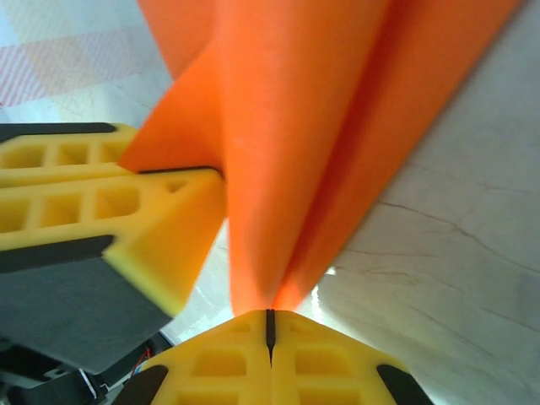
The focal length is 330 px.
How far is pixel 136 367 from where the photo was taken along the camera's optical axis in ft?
1.290

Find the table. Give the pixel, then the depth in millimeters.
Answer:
[456, 253], 58 millimeters

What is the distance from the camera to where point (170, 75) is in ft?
0.320

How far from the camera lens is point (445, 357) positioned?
7.1cm

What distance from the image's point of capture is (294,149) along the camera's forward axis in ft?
0.200

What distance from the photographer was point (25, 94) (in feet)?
1.017

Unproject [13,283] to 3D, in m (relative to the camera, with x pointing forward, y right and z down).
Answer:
(0.066, -0.050, 0.016)

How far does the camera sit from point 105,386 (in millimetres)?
372

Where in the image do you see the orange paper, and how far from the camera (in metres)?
[320, 110], 0.055 metres

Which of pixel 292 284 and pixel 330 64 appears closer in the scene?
pixel 330 64

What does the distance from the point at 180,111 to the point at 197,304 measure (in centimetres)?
14.5

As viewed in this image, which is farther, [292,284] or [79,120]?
[79,120]

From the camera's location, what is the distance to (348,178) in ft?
0.207

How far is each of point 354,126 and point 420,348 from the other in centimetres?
5.4

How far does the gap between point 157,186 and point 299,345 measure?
0.168ft

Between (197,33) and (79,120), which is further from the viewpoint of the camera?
(79,120)

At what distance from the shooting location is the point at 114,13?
11.0 centimetres

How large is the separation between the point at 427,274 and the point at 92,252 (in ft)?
0.224

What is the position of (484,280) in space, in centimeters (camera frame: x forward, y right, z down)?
(5.6, 3.8, 1.3)
